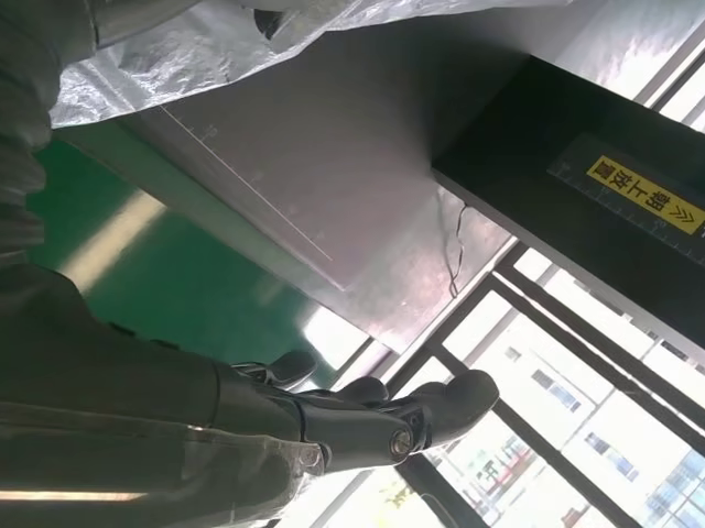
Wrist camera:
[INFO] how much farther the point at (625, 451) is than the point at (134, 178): 206.1 centimeters
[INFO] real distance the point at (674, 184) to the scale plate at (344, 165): 25.9 centimeters
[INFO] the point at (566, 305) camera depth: 261.3 centimeters
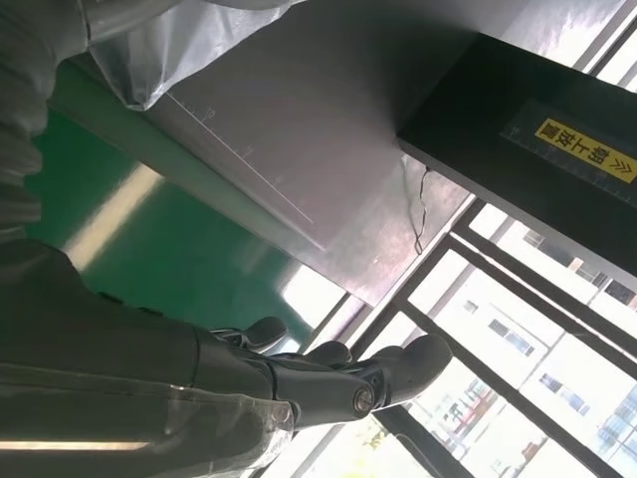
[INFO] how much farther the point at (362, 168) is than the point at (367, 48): 9.7 centimeters
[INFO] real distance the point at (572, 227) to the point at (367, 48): 23.4 centimeters
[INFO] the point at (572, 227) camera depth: 36.5 centimeters
